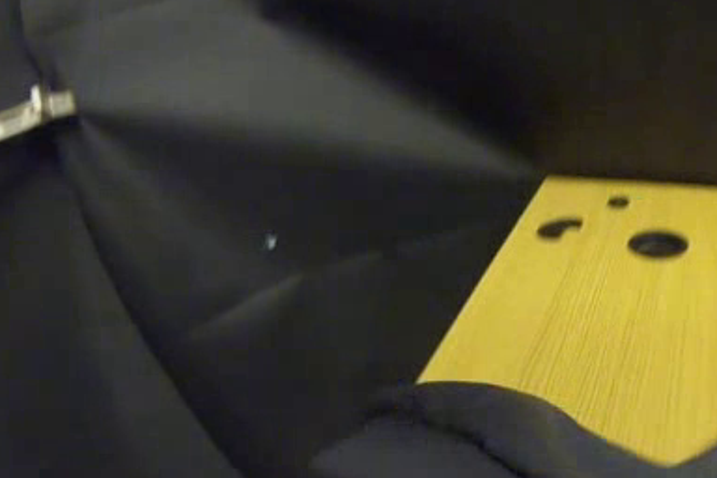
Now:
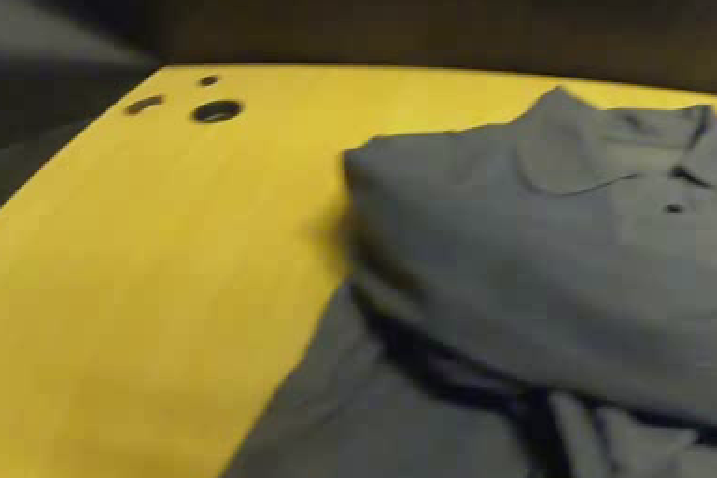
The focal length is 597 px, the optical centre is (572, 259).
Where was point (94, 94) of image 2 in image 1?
[463, 203]
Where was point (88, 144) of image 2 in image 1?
[516, 272]
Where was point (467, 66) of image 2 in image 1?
out of view
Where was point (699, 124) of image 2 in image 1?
out of view
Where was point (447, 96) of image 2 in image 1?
out of view
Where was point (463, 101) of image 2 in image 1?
out of view
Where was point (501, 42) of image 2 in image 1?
out of view
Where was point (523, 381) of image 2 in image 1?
out of view
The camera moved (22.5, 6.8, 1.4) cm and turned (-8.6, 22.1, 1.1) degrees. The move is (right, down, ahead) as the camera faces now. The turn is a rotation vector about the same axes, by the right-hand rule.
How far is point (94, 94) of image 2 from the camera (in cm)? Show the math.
In image 1: (463, 203)
Lens distortion: too large to triangulate
Depth: about 50.3 cm
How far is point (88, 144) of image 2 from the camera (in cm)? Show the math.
In image 1: (516, 272)
Lens distortion: too large to triangulate
Depth: about 42.0 cm
